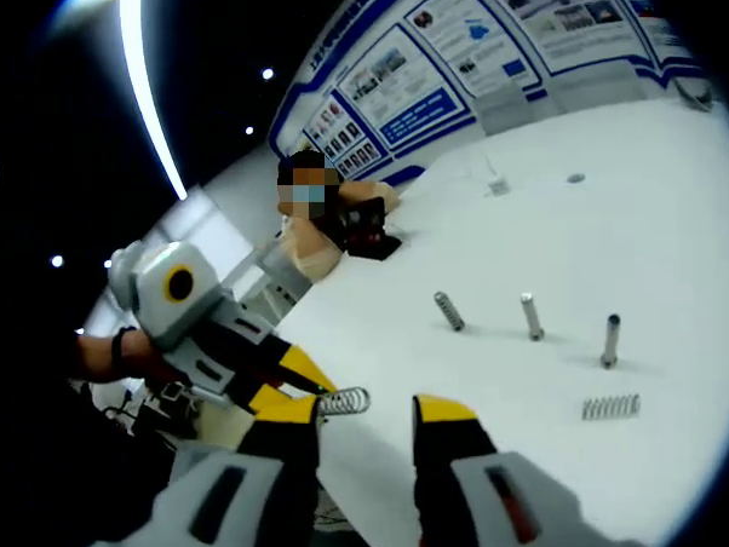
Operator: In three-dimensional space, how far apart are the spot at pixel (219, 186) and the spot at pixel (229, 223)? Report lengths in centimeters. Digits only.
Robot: 73.1
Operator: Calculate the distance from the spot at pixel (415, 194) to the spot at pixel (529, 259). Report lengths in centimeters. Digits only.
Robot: 62.1
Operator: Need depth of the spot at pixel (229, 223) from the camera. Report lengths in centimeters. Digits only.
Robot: 398.6
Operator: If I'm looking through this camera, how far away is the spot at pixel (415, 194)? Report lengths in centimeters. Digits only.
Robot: 85.0
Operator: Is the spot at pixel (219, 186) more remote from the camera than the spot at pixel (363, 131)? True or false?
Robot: true
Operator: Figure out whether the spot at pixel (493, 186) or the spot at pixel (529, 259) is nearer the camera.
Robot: spot at pixel (529, 259)
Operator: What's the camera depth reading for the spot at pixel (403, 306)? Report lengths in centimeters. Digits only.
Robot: 40.0
